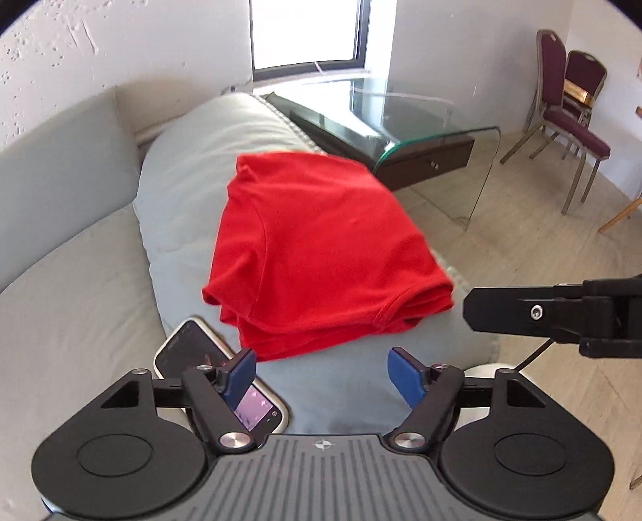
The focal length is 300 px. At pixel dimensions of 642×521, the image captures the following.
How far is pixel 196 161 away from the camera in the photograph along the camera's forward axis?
0.35m

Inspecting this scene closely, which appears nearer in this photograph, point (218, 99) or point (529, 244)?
point (218, 99)

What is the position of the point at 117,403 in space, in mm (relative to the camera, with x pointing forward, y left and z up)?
(70, 64, -38)

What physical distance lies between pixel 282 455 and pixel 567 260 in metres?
1.39

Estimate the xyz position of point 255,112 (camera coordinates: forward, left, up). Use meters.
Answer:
(0.403, 0.108, 0.263)

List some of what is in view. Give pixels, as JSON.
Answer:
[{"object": "sofa", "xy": [60, 280]}]

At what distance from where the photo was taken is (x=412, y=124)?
62.9 cm

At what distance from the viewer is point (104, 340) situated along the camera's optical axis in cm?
26.4

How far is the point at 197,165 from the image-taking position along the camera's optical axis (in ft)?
1.14

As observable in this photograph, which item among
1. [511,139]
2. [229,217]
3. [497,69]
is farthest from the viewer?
[511,139]

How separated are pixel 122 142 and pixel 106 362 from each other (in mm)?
449

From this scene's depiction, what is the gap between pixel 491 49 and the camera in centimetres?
101.3

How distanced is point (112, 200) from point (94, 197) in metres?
0.07

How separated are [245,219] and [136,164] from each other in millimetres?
405

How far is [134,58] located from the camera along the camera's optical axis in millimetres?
431

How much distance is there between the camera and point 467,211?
104.6cm

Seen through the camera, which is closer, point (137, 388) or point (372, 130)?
point (137, 388)

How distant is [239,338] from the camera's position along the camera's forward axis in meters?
0.24
